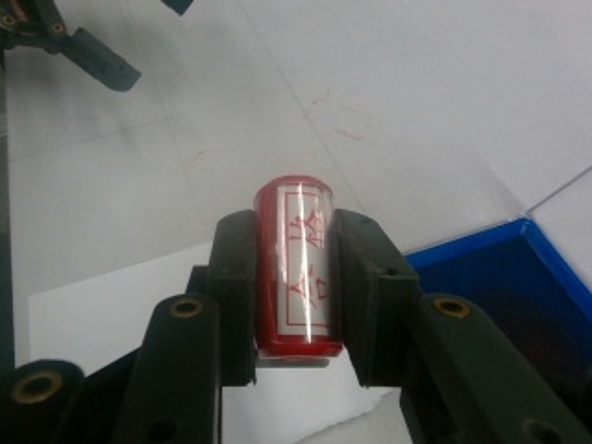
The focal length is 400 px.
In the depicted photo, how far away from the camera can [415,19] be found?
0.346 meters

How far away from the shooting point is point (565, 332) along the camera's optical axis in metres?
0.195

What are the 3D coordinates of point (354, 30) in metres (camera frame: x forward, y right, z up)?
(0.334, 0.047, 0.157)

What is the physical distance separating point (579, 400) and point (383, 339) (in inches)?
1.13

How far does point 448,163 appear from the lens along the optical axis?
0.265m

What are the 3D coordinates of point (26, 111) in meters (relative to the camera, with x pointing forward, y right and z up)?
(0.268, -0.192, 0.079)

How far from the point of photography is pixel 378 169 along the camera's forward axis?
25.9 centimetres

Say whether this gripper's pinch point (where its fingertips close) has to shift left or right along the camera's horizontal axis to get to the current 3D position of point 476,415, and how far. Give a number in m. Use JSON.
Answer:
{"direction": "right", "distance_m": 0.024}

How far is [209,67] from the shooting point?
301 mm

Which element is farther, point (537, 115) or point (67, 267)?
point (537, 115)

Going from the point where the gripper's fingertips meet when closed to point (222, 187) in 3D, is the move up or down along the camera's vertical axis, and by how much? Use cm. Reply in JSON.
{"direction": "up", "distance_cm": 2.7}

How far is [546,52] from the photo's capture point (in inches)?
13.02

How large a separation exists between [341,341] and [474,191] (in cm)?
19.9

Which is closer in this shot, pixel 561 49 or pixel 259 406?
pixel 259 406

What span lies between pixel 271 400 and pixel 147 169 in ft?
0.512

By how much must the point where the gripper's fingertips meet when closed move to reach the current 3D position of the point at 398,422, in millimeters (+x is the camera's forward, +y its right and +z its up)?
(70, 47, -83)

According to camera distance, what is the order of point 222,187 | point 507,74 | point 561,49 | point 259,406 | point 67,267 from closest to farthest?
point 259,406
point 67,267
point 222,187
point 507,74
point 561,49

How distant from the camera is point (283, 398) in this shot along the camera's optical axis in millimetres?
181

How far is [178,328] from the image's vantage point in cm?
6.2

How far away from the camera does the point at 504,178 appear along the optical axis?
26.1cm

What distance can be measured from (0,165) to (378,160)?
122.0cm

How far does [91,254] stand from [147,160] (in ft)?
0.233

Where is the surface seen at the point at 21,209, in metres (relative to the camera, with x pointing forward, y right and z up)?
(0.226, -0.165, 0.007)

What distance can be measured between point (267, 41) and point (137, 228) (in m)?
0.189

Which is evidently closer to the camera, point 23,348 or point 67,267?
point 23,348

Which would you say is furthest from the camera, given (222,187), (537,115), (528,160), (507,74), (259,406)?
(507,74)

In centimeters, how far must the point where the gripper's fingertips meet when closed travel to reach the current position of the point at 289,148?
16.0
